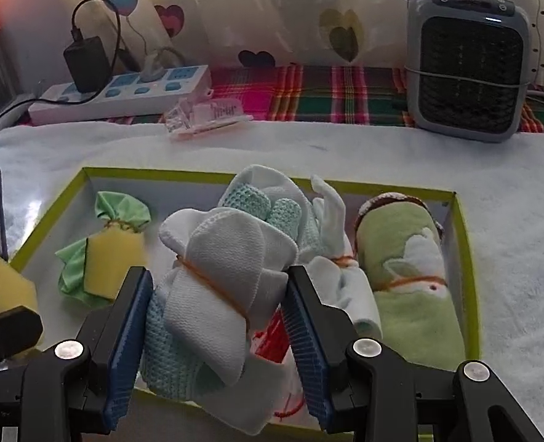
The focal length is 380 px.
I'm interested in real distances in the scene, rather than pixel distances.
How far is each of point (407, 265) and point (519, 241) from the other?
0.385ft

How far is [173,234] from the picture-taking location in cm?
11.7

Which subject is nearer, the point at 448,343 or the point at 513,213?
the point at 448,343

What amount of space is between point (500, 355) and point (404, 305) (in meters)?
0.083

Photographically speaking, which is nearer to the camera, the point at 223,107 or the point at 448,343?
the point at 448,343

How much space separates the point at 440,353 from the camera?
5.76 inches

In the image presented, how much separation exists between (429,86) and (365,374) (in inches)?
11.50

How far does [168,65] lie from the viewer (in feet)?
1.496

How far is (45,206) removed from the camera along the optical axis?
287 mm

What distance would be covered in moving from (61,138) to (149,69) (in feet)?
0.446

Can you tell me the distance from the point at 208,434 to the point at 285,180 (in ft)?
0.438

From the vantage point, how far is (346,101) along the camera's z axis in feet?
1.284

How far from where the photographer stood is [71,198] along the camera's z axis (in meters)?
0.262

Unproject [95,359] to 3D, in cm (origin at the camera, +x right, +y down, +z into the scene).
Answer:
(-3.8, 3.2, 7.3)

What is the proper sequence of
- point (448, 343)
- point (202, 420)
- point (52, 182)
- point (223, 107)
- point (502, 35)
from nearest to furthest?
point (448, 343) → point (202, 420) → point (502, 35) → point (52, 182) → point (223, 107)

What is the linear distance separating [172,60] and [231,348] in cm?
45.4

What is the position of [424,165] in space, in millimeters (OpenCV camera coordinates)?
(130, -44, 301)

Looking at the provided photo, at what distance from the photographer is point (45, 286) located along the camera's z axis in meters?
0.233

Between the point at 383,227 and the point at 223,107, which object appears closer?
the point at 383,227

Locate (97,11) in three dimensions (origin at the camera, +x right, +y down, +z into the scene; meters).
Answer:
(-0.216, -0.267, 0.391)

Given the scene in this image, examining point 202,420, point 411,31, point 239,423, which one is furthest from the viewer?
point 411,31

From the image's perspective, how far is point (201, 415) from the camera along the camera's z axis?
6.95 inches

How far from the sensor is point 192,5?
41.9cm
